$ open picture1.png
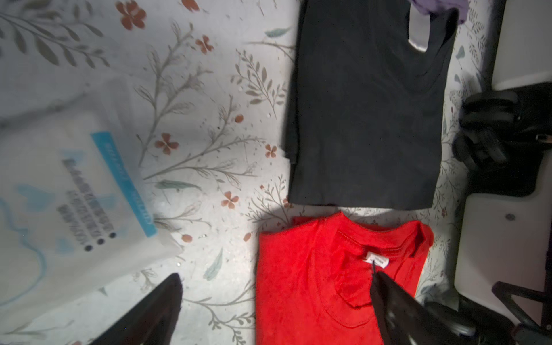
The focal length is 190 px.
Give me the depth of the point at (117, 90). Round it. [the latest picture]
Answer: 13 centimetres
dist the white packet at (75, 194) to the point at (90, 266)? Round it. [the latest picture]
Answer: 4 centimetres
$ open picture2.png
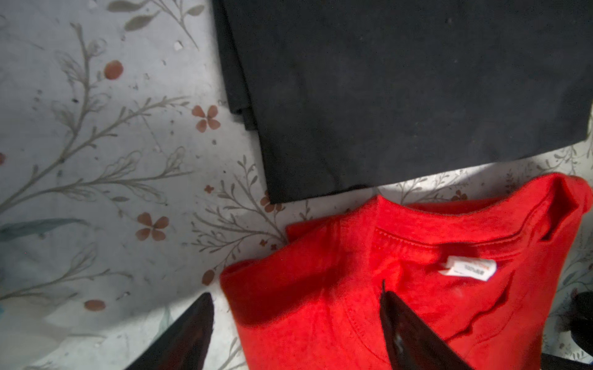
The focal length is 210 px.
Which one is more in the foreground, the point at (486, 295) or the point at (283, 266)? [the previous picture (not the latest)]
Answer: The point at (283, 266)
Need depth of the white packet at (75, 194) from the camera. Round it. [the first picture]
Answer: 10 centimetres
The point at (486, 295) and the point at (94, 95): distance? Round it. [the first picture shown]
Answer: 52 centimetres
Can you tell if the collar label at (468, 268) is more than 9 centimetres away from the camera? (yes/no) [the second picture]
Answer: Yes
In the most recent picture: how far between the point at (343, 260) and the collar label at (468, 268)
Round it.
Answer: 8 centimetres
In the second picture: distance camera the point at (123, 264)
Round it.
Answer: 10 centimetres
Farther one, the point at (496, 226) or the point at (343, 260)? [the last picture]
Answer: The point at (496, 226)
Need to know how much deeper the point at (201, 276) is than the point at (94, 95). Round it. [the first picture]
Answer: 4 centimetres
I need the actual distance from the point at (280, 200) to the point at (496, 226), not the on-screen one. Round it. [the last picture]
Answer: 14 centimetres
